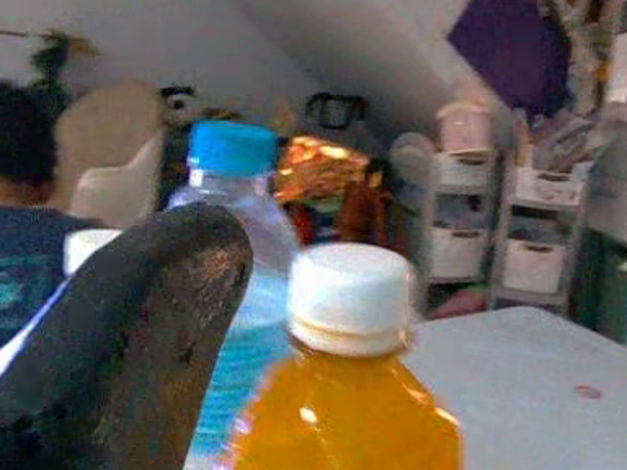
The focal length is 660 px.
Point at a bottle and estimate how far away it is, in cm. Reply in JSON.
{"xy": [335, 462], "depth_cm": 14.6}
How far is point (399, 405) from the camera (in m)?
0.153
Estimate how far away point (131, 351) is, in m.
0.063
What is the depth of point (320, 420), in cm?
15.0
